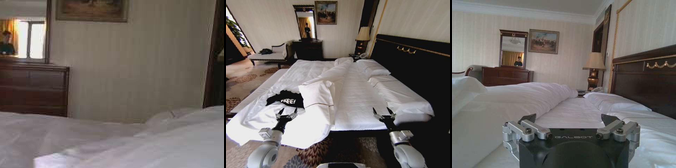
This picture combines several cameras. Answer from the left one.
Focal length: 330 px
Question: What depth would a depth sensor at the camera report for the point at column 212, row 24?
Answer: Roughly 3.82 m.

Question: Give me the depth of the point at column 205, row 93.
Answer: 3.86 m.

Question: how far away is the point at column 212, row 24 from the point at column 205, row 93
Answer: Close to 0.73 m.

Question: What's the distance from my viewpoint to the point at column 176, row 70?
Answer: The point at column 176, row 70 sits about 3.86 m away.

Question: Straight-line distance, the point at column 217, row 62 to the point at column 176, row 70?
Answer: Somewhere around 0.42 m.

